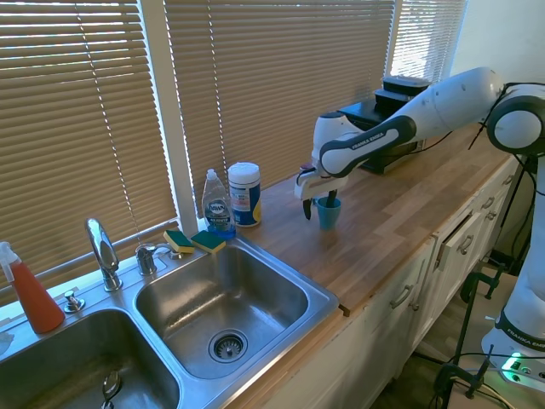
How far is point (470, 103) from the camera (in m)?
0.680
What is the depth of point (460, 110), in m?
0.696
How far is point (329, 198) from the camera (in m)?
1.139
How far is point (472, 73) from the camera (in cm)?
67.9
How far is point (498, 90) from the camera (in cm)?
66.3
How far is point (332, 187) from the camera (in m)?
1.090
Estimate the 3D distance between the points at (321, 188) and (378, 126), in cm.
32.3
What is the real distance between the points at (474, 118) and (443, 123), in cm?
5.8
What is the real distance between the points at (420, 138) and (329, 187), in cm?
36.0
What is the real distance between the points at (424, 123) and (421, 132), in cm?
1.9
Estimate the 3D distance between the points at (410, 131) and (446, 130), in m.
0.080
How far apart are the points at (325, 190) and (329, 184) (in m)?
0.022
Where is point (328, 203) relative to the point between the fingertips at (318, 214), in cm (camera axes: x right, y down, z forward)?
3.5, -3.7, 0.2
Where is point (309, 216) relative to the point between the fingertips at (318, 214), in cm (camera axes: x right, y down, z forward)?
-3.3, 0.4, -4.0
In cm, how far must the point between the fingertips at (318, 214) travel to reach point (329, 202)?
5.6
